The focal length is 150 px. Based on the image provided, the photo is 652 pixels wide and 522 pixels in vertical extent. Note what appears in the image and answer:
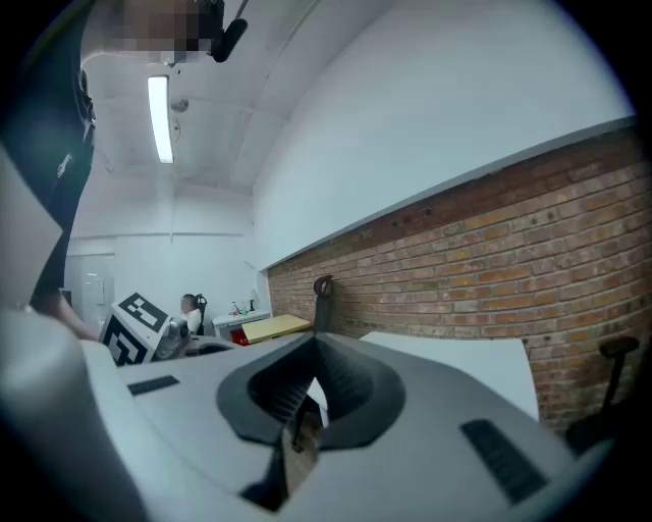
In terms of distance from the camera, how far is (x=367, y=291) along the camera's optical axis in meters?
0.94

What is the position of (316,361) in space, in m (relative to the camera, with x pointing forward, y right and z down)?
(0.097, -0.006, 0.072)

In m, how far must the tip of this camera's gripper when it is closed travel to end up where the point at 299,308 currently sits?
1.60

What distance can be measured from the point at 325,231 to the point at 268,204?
4.137 ft

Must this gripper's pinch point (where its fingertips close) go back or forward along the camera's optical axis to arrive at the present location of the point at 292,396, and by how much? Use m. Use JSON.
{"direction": "back", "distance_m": 0.030}

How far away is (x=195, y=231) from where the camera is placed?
188.2cm

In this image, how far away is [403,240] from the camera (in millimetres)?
749

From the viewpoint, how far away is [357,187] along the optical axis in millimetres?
804

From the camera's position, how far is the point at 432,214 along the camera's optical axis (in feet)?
2.05

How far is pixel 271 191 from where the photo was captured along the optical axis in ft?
5.93

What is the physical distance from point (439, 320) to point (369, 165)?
851mm

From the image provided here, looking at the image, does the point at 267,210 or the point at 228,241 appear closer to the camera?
the point at 267,210

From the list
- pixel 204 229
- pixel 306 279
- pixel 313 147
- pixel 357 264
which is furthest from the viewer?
pixel 204 229

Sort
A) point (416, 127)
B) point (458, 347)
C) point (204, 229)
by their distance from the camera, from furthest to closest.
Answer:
point (204, 229) > point (416, 127) > point (458, 347)

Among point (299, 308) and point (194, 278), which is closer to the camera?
point (299, 308)

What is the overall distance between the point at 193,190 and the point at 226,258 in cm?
132.8

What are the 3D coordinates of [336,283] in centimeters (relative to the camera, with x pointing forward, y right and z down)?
(115.3, 8.7, 18.8)

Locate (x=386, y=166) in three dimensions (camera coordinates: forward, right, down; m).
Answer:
(0.653, 0.297, -0.448)

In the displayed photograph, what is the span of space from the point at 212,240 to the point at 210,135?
1.50m

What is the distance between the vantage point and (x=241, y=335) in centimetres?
175.4

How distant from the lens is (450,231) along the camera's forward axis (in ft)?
1.86

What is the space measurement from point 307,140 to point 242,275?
2.01 meters

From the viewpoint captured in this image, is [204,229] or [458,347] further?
[204,229]

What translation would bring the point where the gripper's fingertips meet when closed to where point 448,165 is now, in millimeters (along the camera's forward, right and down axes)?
(337, 482, -412)

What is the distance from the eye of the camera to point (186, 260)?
1.74m

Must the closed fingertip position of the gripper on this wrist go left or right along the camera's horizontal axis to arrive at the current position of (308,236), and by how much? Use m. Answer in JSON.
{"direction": "left", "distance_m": 0.126}

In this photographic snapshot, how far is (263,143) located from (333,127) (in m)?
1.34
